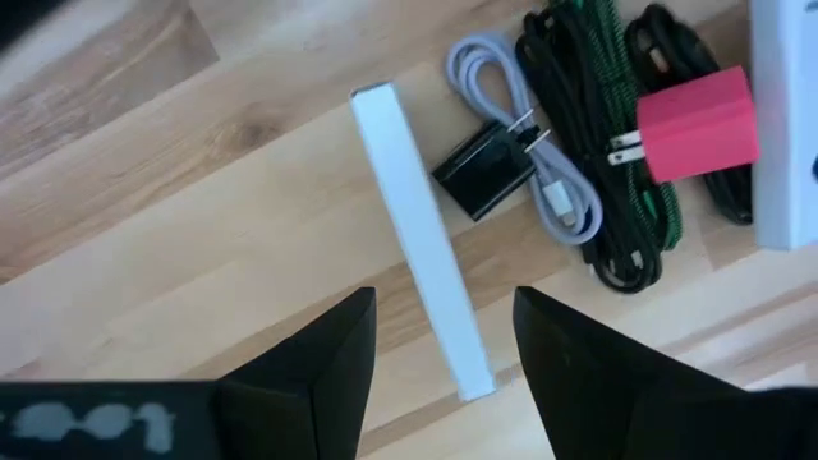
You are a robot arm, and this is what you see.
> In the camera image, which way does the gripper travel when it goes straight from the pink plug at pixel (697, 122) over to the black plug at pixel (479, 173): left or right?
left
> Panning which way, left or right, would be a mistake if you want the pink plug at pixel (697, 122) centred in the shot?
left
